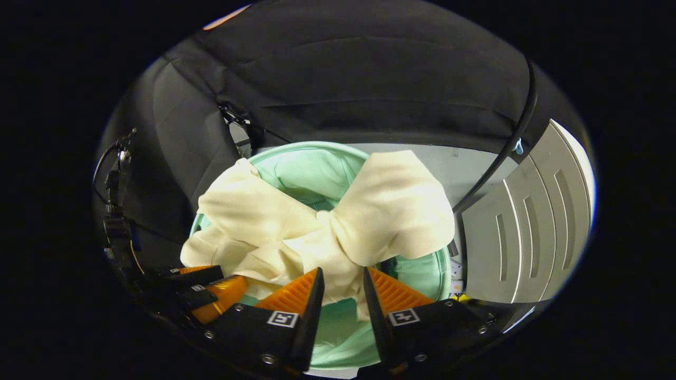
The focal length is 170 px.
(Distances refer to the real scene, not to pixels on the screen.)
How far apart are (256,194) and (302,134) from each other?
2.749 feet

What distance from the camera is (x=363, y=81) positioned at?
1.850 ft

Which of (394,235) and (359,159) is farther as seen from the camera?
(359,159)

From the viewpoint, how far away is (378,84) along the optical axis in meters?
0.572

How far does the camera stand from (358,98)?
669 millimetres

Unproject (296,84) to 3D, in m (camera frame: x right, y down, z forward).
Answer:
(-0.193, -0.562, 0.586)

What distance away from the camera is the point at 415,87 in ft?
1.795

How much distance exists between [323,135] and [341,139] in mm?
113

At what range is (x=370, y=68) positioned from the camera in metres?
0.485

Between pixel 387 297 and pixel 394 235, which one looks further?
pixel 394 235

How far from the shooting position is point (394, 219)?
0.142 meters

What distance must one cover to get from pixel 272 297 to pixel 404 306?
0.085m

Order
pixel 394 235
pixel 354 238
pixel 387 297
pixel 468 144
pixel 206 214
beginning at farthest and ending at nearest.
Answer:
pixel 468 144
pixel 206 214
pixel 354 238
pixel 394 235
pixel 387 297

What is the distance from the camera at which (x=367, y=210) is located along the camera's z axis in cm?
16.0

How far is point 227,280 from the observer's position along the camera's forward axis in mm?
132

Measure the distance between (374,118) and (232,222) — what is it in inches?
32.67

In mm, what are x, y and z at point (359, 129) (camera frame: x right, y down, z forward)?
(114, -410, 874)

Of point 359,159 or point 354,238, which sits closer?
point 354,238

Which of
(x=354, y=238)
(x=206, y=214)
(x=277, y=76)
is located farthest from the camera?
(x=277, y=76)

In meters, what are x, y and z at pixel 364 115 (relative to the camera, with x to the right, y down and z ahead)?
(0.125, -0.457, 0.767)

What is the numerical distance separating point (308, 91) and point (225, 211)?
714mm

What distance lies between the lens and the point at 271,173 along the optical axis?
0.277 meters

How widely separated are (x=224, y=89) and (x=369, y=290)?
103.5 cm
